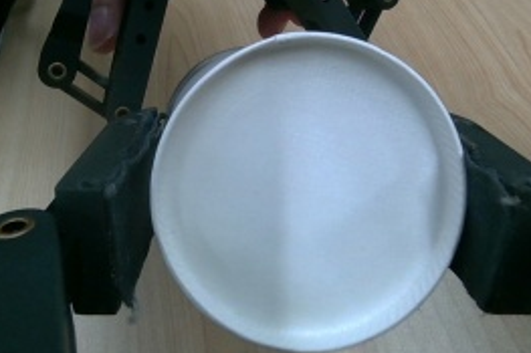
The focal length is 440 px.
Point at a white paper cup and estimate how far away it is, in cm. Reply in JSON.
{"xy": [309, 186], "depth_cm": 8.3}
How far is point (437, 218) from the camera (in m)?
0.082
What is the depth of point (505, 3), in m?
0.309
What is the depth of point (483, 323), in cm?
18.0
